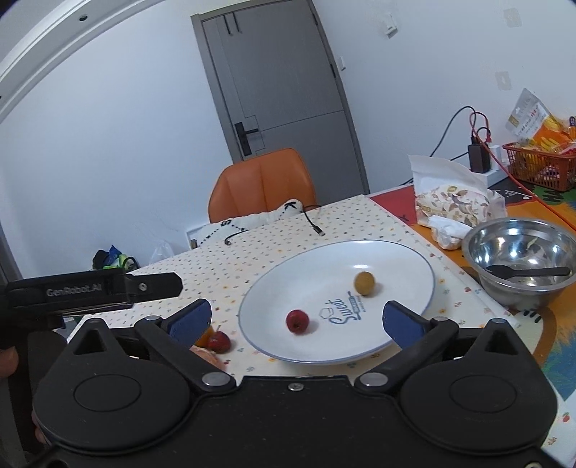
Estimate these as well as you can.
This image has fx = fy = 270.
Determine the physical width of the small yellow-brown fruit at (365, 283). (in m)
Around 0.025 meters across.
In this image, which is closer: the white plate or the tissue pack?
The white plate, I think.
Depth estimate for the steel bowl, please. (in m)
0.230 meters.
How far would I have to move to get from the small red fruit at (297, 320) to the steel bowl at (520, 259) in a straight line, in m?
Roughly 0.267 meters.
